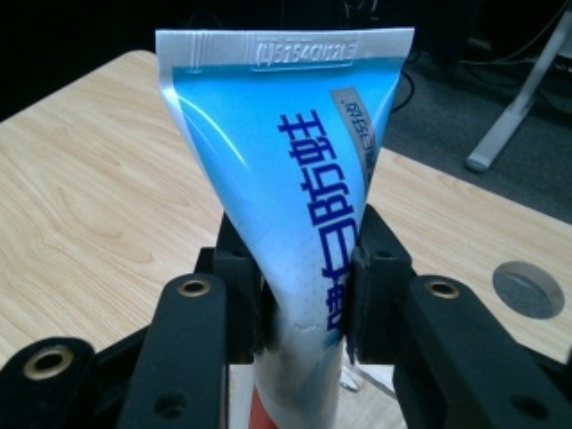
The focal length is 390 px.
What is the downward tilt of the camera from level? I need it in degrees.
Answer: 51
